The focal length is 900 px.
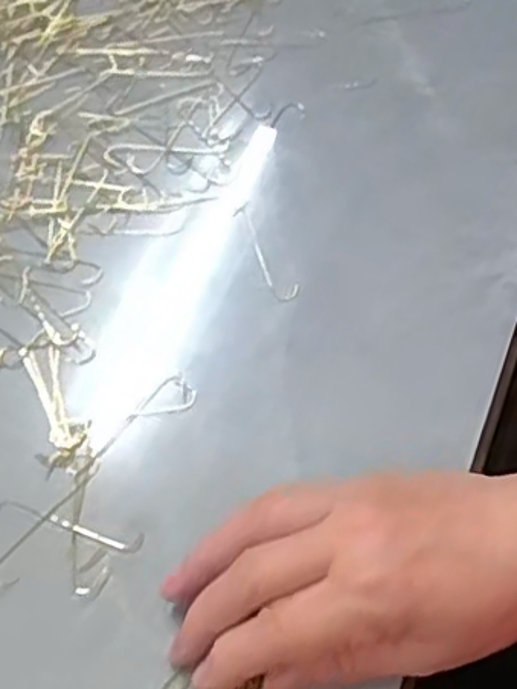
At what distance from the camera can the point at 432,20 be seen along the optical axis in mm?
503

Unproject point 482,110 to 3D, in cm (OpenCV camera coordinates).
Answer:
(11.9, -12.4, 46.8)

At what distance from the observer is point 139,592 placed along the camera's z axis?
1.173 ft

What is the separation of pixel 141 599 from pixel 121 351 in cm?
11.6

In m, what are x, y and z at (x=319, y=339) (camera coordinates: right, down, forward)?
(0.028, -0.002, 0.411)

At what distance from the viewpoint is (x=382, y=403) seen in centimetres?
39.7

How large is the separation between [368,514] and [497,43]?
0.295 meters

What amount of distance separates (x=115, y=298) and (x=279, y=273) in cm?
7.8

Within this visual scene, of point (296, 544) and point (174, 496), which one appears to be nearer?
point (296, 544)

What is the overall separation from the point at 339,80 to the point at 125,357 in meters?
0.199

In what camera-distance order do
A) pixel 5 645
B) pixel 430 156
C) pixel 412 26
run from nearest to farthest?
pixel 5 645 < pixel 430 156 < pixel 412 26

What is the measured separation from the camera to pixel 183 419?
0.395 m

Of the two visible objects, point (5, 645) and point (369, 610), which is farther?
point (5, 645)

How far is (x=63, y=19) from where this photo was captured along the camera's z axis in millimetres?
538

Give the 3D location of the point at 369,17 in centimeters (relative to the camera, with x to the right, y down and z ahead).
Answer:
(6.5, -18.8, 51.8)

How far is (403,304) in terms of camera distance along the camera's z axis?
417mm

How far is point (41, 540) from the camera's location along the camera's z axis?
0.375 m

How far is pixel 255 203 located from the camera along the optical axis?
1.483ft

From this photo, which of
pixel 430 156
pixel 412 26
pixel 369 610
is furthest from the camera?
pixel 412 26

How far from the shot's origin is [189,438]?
39.1 centimetres

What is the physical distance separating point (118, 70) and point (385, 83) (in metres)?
0.149

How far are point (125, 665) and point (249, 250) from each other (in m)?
0.195

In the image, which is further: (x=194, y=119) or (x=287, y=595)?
(x=194, y=119)
